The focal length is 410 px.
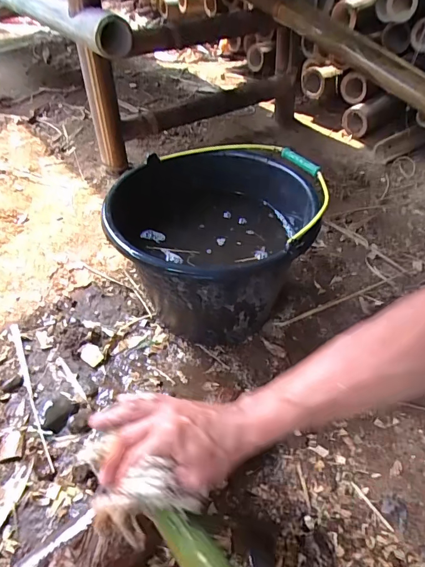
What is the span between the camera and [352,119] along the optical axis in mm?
1055

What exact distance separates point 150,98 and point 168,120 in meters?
0.345

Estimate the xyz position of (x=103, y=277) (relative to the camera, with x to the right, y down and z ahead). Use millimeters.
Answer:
(-188, -11, 701)

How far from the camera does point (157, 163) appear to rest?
1.989 feet

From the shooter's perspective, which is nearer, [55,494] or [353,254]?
[55,494]

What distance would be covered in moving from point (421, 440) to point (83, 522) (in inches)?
15.63

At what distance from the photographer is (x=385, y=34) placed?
1043mm

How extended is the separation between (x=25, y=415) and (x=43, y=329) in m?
0.145

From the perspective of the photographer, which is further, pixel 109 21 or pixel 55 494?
pixel 109 21

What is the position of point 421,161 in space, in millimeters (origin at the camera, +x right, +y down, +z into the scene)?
(508, -295, 987)

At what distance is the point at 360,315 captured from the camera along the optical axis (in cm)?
64.6

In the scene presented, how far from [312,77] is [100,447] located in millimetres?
1046

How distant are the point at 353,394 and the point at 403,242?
1.714 feet

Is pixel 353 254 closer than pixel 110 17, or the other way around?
pixel 110 17

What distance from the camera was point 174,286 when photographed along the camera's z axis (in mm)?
495

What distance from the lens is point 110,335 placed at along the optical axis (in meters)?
0.616

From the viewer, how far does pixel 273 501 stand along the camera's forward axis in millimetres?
453

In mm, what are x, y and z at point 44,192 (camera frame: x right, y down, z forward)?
(-362, -196, 878)

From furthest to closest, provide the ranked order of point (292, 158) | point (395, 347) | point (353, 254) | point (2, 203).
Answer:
1. point (2, 203)
2. point (353, 254)
3. point (292, 158)
4. point (395, 347)

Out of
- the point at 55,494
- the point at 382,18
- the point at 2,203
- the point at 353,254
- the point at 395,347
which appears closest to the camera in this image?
the point at 395,347

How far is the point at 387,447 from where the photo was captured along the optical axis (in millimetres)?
494

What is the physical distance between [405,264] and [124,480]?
61.3cm

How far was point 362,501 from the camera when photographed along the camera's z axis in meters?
0.450
